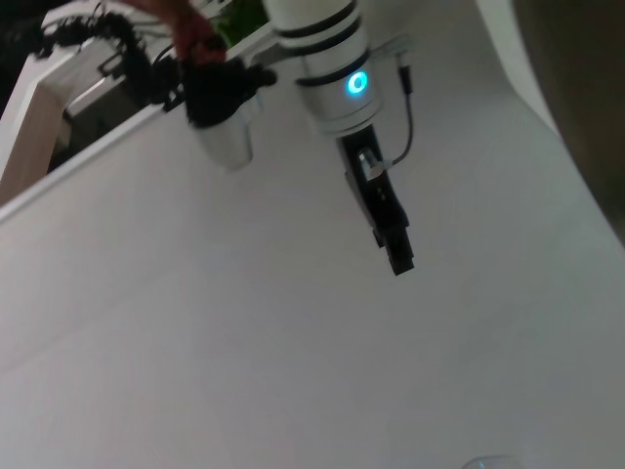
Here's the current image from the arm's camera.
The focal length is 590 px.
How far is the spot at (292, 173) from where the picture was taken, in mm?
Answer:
769
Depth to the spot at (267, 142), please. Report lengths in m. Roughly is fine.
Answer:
0.82
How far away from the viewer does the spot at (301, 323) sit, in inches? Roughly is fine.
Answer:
25
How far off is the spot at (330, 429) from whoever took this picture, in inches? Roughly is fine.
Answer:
22
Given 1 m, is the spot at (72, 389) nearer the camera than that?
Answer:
Yep.
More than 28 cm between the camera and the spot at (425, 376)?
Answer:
Yep.
